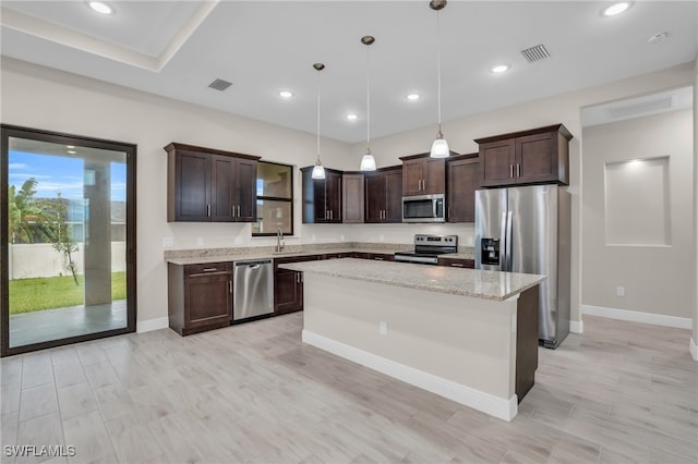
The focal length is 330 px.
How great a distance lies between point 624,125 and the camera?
4.81 m

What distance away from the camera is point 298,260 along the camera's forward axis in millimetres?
5258

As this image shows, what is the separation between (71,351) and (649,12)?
632cm

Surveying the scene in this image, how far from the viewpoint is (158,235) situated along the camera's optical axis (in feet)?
14.4

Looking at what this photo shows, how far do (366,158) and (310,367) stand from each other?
6.93ft

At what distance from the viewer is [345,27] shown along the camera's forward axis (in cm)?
286

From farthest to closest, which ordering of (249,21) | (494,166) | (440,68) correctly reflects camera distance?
(494,166) → (440,68) → (249,21)

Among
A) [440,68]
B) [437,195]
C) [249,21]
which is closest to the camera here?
[249,21]

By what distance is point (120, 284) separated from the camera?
13.7ft

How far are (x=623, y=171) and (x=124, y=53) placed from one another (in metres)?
6.72

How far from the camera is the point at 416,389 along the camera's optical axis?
2750 mm

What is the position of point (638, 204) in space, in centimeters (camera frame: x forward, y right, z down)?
(482, 423, -41)

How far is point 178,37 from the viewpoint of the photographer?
10.5 feet

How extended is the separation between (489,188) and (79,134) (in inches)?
199

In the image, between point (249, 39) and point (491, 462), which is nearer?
point (491, 462)

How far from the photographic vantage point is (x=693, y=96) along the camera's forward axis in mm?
3832

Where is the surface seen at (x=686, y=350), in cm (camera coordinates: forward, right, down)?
(359, 367, 129)

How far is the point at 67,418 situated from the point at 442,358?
9.14 ft

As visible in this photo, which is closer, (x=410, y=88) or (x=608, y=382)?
(x=608, y=382)

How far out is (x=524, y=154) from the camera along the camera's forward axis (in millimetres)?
4016

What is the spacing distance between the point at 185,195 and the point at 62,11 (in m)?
2.09

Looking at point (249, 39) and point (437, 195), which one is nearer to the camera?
point (249, 39)

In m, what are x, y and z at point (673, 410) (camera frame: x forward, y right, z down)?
(2.45, 2.40, 1.32)
